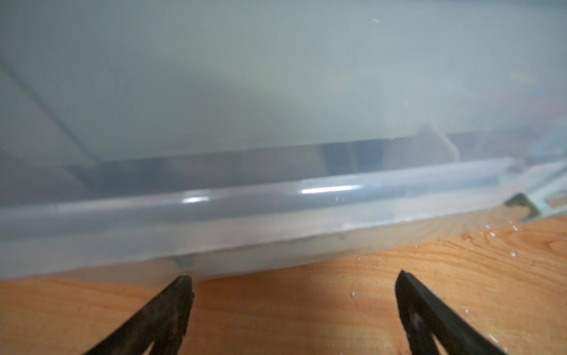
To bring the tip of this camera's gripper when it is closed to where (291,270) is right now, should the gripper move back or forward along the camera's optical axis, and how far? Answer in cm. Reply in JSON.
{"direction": "forward", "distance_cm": 5.1}

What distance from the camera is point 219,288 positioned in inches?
5.35

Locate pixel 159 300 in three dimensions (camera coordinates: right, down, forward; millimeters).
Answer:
(-49, 46, 76)

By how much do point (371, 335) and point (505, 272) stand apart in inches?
4.95

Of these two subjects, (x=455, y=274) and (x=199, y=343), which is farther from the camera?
(x=455, y=274)

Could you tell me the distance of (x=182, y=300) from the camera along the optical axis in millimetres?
88

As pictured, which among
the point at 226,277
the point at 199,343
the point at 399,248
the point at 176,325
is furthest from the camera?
the point at 399,248

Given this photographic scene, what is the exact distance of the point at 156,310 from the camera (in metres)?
0.07

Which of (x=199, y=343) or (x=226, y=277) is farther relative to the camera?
(x=226, y=277)

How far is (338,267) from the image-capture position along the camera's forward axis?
0.15m

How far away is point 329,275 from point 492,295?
0.12m

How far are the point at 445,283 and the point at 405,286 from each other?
9.8 centimetres

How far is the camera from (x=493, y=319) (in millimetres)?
139

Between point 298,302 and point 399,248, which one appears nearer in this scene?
point 298,302

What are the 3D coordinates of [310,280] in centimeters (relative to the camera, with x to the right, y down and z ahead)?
(1.7, 7.3, 14.3)

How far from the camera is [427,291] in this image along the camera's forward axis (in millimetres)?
79

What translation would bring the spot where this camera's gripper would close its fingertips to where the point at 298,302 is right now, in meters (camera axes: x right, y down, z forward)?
(0.008, 0.032, 0.039)

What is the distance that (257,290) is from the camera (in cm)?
13.7

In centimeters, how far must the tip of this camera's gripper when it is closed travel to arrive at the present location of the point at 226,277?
6.5

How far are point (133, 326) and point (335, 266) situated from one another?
123mm

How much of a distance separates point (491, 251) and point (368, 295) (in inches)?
4.66

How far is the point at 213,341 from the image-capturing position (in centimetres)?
12.0

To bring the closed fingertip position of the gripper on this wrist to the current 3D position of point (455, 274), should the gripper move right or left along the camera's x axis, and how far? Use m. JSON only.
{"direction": "right", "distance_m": 0.131}

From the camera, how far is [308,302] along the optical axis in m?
0.14

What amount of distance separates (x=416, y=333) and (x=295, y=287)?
76mm

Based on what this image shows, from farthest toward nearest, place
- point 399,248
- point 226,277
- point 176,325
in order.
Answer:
1. point 399,248
2. point 226,277
3. point 176,325

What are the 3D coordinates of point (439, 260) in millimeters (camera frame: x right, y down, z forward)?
(122, 67, 159)
